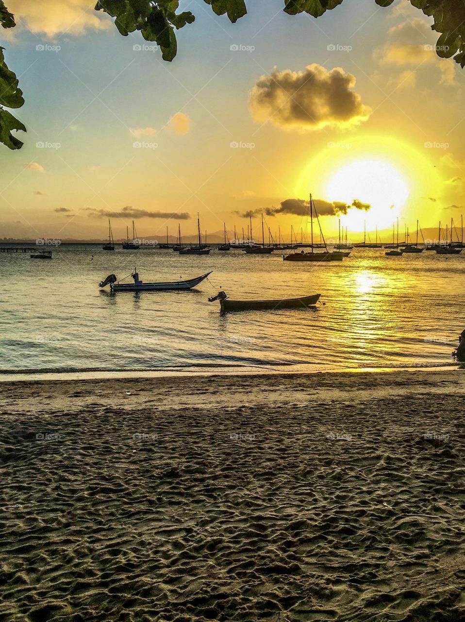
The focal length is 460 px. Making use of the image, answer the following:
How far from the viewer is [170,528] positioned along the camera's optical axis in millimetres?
5000

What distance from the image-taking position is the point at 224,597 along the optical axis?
383cm

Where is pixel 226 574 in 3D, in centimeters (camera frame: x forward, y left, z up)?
(415, 5, -237)

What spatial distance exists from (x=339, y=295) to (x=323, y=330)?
23477 mm

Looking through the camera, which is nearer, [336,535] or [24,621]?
[24,621]

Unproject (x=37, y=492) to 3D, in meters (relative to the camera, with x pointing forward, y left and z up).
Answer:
(5.88, 2.49, -2.32)

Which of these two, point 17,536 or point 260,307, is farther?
point 260,307

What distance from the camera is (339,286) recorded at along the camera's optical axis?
6084 cm

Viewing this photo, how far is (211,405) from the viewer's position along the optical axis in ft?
35.9

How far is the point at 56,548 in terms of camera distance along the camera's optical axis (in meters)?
4.63

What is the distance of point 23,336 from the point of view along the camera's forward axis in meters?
23.9

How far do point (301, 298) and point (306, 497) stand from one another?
30146 mm

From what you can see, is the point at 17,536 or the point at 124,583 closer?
the point at 124,583

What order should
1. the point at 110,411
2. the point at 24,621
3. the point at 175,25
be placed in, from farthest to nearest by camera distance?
the point at 110,411, the point at 24,621, the point at 175,25

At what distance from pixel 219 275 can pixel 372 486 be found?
74.1 meters

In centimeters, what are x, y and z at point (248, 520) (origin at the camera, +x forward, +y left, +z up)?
(513, -18, -234)

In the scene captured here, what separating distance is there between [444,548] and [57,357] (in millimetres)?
17326

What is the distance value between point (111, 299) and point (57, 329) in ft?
57.0

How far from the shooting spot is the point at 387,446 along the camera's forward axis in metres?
7.46

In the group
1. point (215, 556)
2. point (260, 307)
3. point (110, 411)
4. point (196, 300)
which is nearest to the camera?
point (215, 556)

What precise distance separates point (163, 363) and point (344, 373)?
23.1ft

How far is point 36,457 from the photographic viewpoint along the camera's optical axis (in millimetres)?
7156

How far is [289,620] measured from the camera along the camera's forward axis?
11.6 ft
